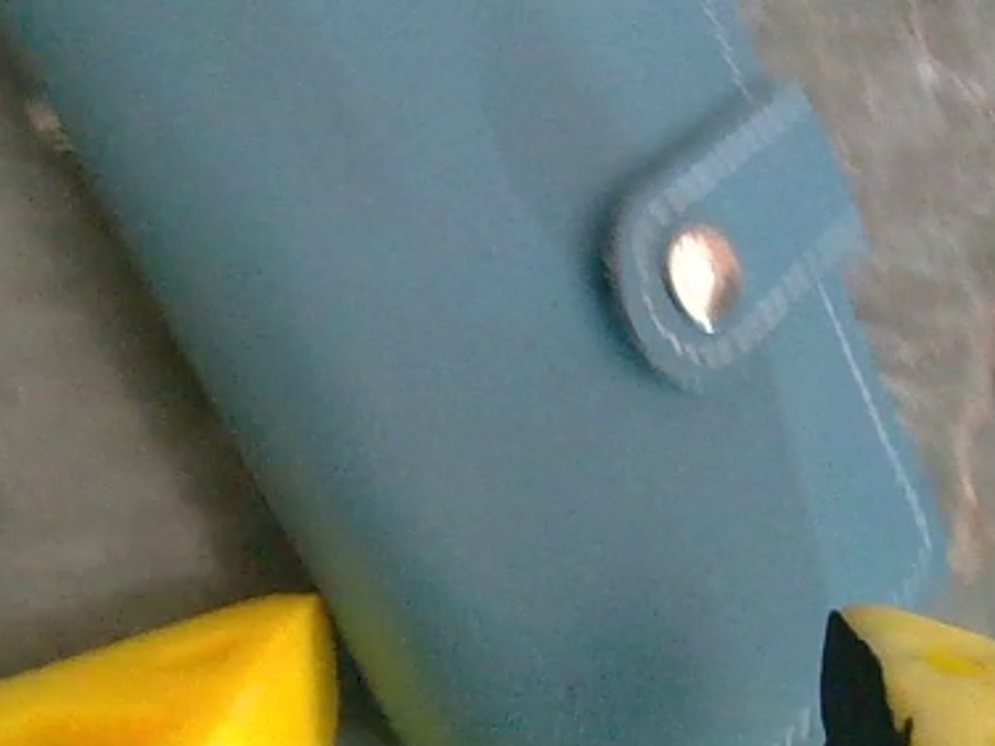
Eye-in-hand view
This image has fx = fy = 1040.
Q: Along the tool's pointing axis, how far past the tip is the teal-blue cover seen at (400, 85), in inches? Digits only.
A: 0.8
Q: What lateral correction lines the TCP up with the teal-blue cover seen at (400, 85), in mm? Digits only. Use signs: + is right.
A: -16
